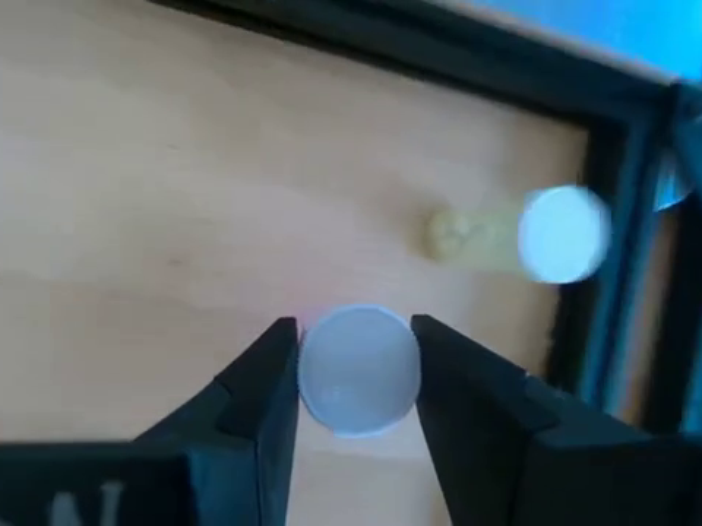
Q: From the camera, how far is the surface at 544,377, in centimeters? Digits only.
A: 20.9
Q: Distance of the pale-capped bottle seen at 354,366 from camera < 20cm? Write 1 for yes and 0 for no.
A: 1
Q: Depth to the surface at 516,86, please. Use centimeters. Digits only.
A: 18.7
